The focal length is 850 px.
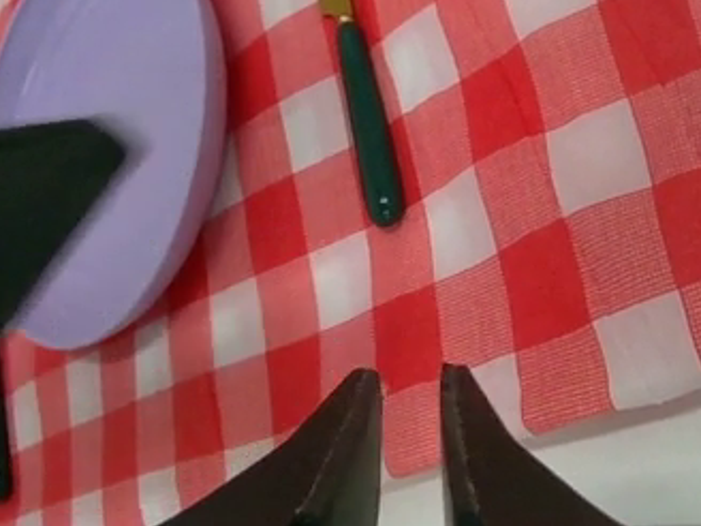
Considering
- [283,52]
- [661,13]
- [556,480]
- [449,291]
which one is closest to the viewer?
[556,480]

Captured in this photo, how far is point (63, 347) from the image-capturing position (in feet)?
1.28

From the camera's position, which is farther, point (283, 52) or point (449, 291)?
point (283, 52)

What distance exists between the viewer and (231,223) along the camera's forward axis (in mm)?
353

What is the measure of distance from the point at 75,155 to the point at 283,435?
0.16 meters

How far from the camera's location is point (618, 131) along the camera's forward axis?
241 mm

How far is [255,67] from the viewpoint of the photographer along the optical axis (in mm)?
354

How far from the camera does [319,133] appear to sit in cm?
32.6

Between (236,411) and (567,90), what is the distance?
177mm

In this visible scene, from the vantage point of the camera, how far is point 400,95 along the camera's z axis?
0.986 ft

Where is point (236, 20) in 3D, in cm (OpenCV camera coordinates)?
(-4.8, -10.3, 36.6)

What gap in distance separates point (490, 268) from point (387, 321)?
0.151 feet

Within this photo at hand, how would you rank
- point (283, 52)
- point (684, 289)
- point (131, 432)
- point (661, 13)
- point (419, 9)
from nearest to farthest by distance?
point (684, 289) → point (661, 13) → point (419, 9) → point (283, 52) → point (131, 432)

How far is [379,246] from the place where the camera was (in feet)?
0.98

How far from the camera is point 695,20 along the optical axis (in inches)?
9.16

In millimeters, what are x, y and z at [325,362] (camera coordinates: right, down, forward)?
(-8, 36, 307)

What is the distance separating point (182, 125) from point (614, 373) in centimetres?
23.2

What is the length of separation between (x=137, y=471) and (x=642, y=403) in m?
0.24

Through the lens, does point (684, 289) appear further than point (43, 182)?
Yes

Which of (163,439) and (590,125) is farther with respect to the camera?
(163,439)

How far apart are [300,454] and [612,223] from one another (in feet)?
0.51

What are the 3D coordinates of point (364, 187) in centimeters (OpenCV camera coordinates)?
(0.5, -2.7, 30.2)

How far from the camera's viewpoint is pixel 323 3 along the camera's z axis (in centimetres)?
33.1
